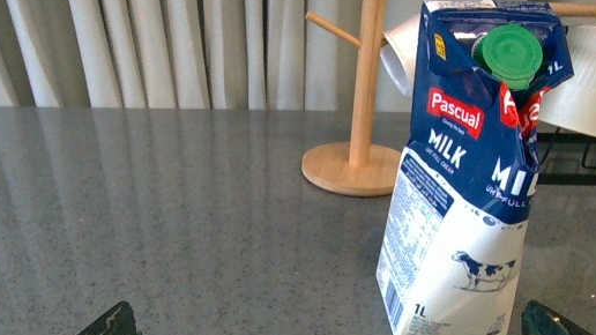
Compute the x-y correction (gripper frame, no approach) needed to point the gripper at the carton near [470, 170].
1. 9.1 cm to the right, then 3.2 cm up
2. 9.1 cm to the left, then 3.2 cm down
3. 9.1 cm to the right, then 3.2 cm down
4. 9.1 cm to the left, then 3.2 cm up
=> 3
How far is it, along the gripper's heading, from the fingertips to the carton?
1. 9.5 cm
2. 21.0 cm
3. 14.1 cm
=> 3
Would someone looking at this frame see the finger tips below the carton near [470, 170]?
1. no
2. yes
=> 2
